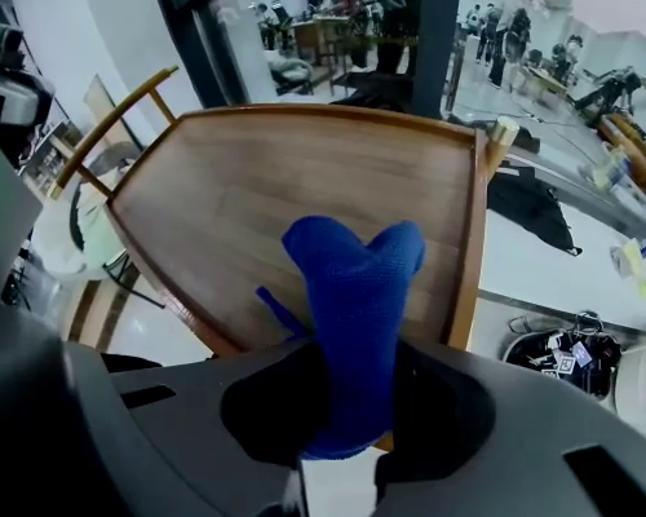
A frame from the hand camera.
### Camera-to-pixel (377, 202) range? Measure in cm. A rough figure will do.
16

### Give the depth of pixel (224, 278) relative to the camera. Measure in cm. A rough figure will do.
17

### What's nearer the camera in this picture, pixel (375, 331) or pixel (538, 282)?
pixel (375, 331)

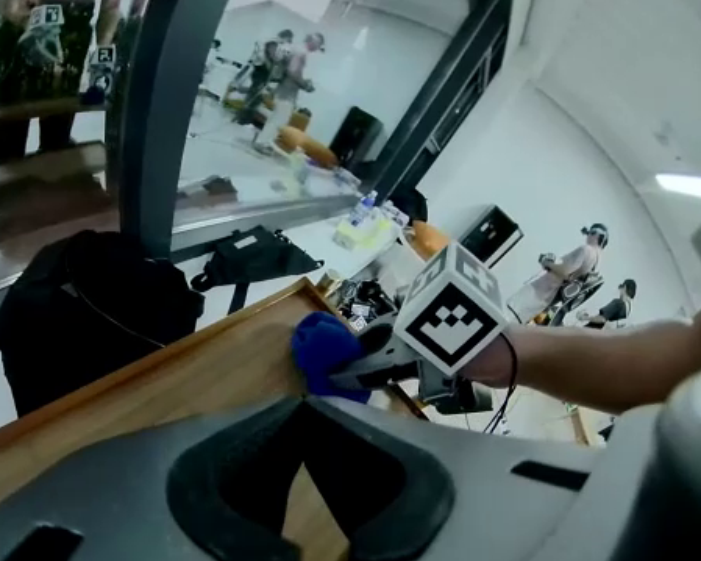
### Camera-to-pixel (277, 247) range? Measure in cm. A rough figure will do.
73

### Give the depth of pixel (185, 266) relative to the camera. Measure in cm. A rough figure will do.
55

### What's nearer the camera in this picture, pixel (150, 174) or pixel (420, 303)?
pixel (420, 303)

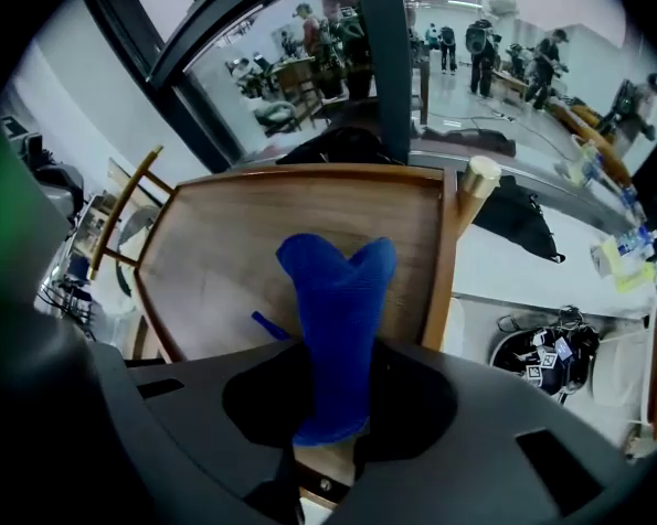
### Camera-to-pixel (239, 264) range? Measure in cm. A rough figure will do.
18

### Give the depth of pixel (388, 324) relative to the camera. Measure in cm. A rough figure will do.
11

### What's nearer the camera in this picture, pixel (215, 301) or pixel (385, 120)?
pixel (215, 301)

